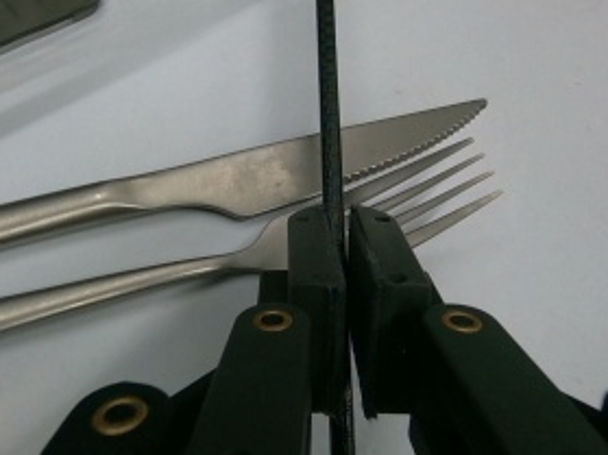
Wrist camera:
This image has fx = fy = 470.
**Verify: point [493, 288] has smaller depth from the camera than point [399, 66]. True or false?**
true

**Can you tell how far point [434, 262] is from the camera?**
approximately 13.9 centimeters

**Work out how far point [578, 229] is from point [386, 166].**
approximately 6.4 centimeters

**What's the depth of point [386, 166] in this frame?**
approximately 15.1 centimeters

**Estimate, in the real 3D scene, the distance from point [199, 38] to point [576, 308].**
approximately 14.9 centimeters

